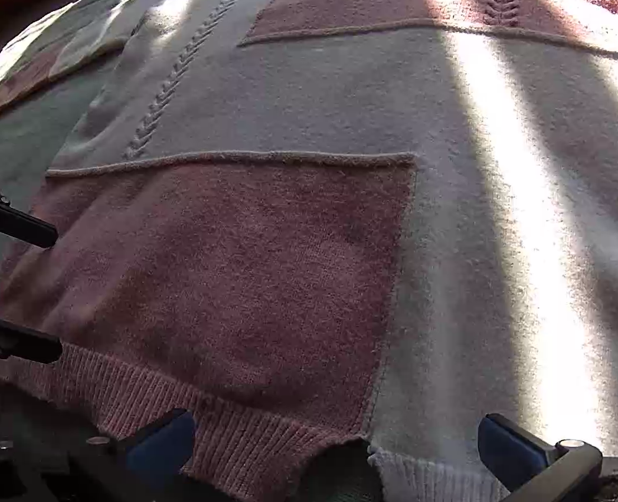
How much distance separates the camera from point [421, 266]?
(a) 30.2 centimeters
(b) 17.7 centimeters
b

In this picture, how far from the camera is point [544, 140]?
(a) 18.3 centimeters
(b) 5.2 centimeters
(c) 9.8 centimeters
a

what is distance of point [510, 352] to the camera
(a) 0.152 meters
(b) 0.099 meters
a

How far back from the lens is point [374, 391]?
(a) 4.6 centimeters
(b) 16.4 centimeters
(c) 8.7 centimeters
b

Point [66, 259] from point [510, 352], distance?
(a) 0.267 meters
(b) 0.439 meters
a

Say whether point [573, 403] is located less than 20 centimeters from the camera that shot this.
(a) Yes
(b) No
a

